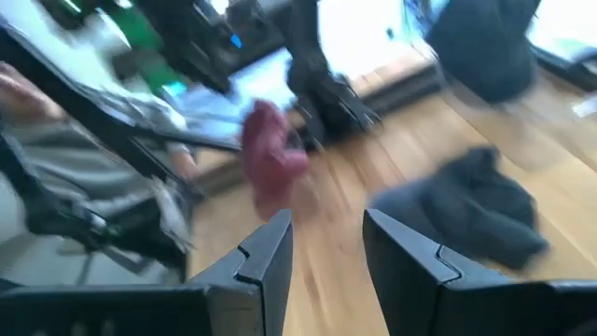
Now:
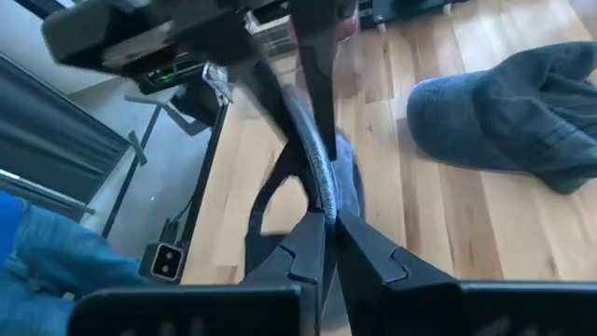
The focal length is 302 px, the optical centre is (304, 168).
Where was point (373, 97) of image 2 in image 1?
[334, 216]
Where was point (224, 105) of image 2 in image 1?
[187, 251]
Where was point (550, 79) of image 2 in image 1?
[473, 179]
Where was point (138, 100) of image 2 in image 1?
[75, 253]
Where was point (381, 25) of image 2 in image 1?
[321, 148]
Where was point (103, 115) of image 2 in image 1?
[19, 272]
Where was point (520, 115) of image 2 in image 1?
[465, 216]
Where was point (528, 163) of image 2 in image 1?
[486, 254]
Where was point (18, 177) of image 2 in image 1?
out of view
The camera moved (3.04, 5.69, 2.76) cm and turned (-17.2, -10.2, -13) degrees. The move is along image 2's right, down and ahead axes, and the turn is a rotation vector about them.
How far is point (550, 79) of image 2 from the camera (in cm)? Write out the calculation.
In image 1: (473, 179)
Lens distortion: small
With the camera's turn undone = (473, 179) rotated by (17.2, 10.2, 13) degrees = (559, 134)
Disparity in y = 134 - 79 = 55 px
Pixels from centre = 134 - 168 = -34 px
Depth = (focal length × move down - pixels from centre × move ahead) / disparity = (302 × 5.69 - (-34) × 2.76) / 55 = (1718.38 - (-93.84)) / 55 = 1812.22 / 55 = 32.9 cm
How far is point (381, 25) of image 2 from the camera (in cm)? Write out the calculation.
In image 1: (321, 148)
Lens distortion: small
With the camera's turn undone = (321, 148) rotated by (17.2, 10.2, 13) degrees = (395, 62)
Disparity in y = 62 - 25 = 37 px
Pixels from centre = 62 - 168 = -106 px
Depth = (focal length × move down - pixels from centre × move ahead) / disparity = (302 × 5.69 - (-106) × 2.76) / 37 = (1718.38 - (-292.56)) / 37 = 2010.94 / 37 = 54.3 cm
